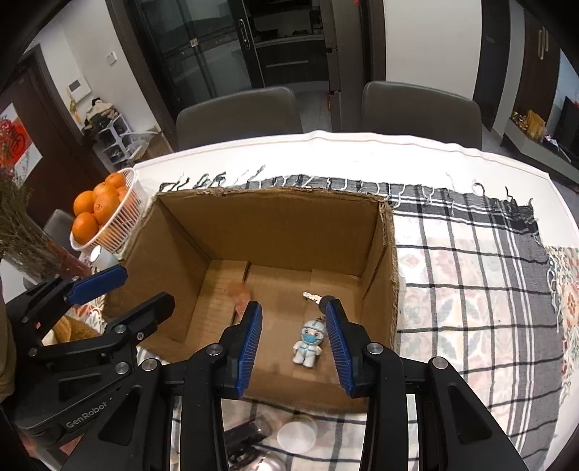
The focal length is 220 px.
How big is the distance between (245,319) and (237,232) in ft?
0.507

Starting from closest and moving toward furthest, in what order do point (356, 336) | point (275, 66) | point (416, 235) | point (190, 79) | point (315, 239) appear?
1. point (356, 336)
2. point (315, 239)
3. point (416, 235)
4. point (190, 79)
5. point (275, 66)

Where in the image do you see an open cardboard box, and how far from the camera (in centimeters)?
(275, 220), 20.6 centimeters

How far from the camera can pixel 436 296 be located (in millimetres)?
249

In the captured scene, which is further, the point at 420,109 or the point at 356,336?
the point at 420,109

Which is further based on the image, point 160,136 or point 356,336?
point 160,136

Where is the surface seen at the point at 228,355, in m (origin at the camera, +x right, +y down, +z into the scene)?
(-0.024, 0.040, 0.075)

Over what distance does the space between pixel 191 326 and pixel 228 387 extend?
0.250 m

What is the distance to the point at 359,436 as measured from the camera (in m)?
0.180

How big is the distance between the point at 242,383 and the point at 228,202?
163mm

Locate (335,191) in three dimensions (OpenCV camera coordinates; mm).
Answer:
(33, -44, 164)

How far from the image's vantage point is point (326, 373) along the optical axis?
220mm

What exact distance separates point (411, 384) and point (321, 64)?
3269mm

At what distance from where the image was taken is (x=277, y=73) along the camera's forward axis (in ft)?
7.734

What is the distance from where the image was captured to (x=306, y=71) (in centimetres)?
229.8

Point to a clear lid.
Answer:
(296, 433)

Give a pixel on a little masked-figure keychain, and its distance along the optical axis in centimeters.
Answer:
[307, 342], 22.3 centimeters

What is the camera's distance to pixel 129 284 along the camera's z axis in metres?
0.178

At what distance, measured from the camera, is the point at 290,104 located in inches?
17.75

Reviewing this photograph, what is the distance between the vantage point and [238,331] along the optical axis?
0.090m
